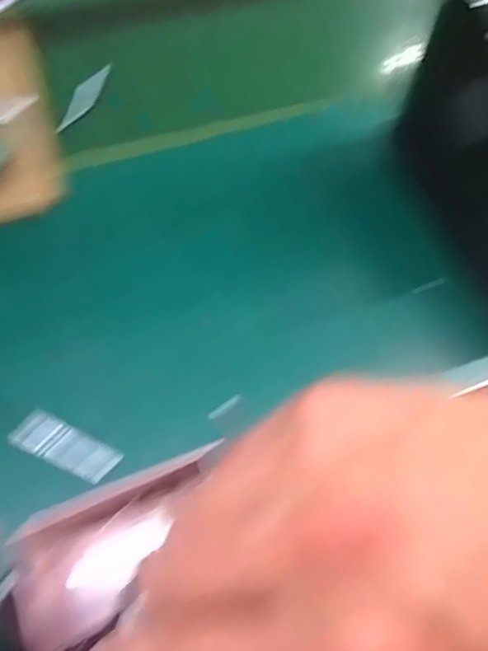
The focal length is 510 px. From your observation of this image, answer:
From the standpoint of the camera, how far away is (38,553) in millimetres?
234

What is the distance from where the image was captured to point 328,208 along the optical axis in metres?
0.42

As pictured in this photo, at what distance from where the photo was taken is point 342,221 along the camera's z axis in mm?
419

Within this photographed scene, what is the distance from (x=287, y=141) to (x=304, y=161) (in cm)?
2.2

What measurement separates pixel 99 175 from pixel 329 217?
191 millimetres

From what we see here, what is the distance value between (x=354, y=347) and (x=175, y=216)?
184 millimetres

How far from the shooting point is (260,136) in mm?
419

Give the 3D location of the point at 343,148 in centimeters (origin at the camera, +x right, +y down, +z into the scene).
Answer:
(7.9, -14.1, 40.5)

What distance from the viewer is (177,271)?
42.5 cm

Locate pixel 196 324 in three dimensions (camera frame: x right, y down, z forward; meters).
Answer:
(-0.039, -0.001, 0.421)

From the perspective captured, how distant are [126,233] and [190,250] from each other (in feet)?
0.18

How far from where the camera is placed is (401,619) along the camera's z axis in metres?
0.11

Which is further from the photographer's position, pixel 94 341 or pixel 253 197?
pixel 253 197

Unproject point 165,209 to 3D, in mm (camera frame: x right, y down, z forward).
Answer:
(-66, -96, 422)

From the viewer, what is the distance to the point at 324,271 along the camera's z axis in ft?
1.39

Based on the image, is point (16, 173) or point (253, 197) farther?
point (253, 197)

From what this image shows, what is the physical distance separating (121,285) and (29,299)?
7.1 cm

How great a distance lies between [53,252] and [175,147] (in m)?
0.13

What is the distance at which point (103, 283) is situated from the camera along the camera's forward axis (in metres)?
0.40

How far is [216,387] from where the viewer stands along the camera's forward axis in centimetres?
41.3

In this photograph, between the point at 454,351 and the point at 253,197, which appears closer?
the point at 454,351
